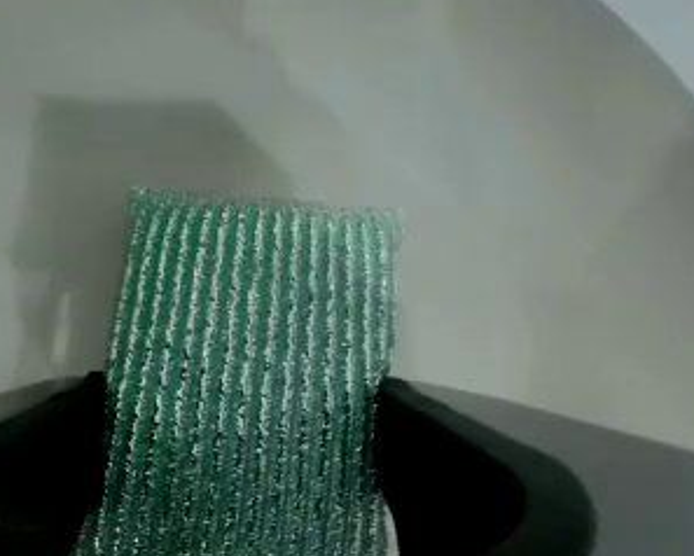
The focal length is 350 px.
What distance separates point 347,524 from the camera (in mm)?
86

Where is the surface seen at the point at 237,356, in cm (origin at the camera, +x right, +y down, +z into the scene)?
(-2.7, 2.1, 8.7)

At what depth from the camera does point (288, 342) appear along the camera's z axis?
9.3 cm

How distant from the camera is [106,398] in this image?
0.074 meters

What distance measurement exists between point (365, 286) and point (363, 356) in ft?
0.063

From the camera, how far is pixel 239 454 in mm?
81

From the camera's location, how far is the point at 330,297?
10.0 cm

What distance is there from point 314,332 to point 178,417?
0.040 meters

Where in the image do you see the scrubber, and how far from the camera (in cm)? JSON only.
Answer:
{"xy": [251, 393], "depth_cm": 8.6}

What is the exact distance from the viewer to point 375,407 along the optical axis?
0.310 ft

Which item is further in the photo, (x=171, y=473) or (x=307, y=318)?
(x=307, y=318)

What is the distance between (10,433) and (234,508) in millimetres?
54

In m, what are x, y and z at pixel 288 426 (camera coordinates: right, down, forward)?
(-0.013, 0.037, 0.087)

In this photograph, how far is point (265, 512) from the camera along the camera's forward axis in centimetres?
8.0

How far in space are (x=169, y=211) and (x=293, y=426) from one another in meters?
0.064

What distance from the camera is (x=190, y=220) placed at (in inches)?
3.41
